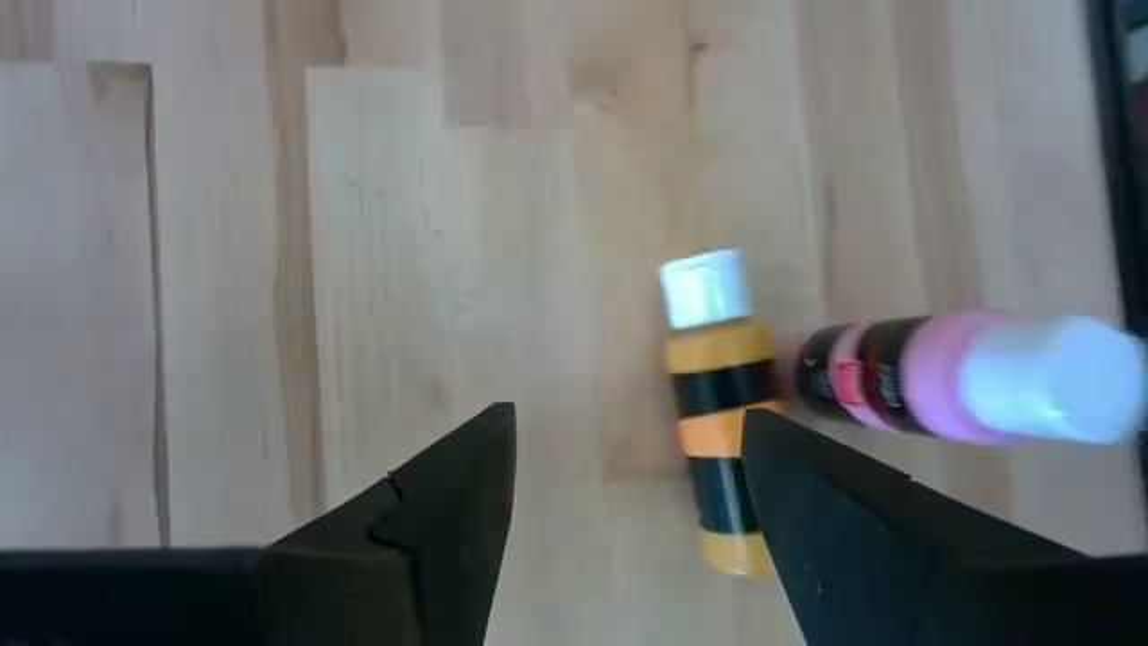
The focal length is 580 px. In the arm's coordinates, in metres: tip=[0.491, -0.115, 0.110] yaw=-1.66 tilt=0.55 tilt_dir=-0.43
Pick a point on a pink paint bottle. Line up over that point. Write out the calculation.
Pink paint bottle: at (960, 379)
Spot straight below the gripper: (557, 428)
Error right in the image ≈ 0.080 m
Error up in the image ≈ 0.011 m
Image right, in the arm's axes = (cos(yaw), sin(yaw)) = (cos(-1.66), sin(-1.66)) = (-0.089, -0.996)
Image up, in the arm's axes = (-sin(yaw), cos(yaw)) = (0.996, -0.089)
Move = error right × image right + error up × image up = 0.080 × (-0.089, -0.996) + 0.011 × (0.996, -0.089) = (0.004, -0.081) m
Goal = tip + move = (0.491, -0.115) + (0.004, -0.081) = (0.495, -0.196) m
Distance to move = √(0.004² + (-0.081)²) = 0.081 m
Lined up already (within 0.02 m)? 0.081 ≥ 0.02, so no
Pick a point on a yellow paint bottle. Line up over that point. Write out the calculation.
Yellow paint bottle: at (716, 436)
Spot straight below the gripper: (557, 428)
Error right in the image ≈ 0.044 m
Error up in the image ≈ -0.002 m
Image right, in the arm's axes = (cos(yaw), sin(yaw)) = (cos(-1.66), sin(-1.66)) = (-0.089, -0.996)
Image up, in the arm's axes = (-sin(yaw), cos(yaw)) = (0.996, -0.089)
Move = error right × image right + error up × image up = 0.044 × (-0.089, -0.996) + (-0.002) × (0.996, -0.089) = (-0.006, -0.044) m
Goal = tip + move = (0.491, -0.115) + (-0.006, -0.044) = (0.485, -0.159) m
Distance to move = √((-0.006)² + (-0.044)²) = 0.044 m
Lined up already (within 0.02 m)? 0.044 ≥ 0.02, so no
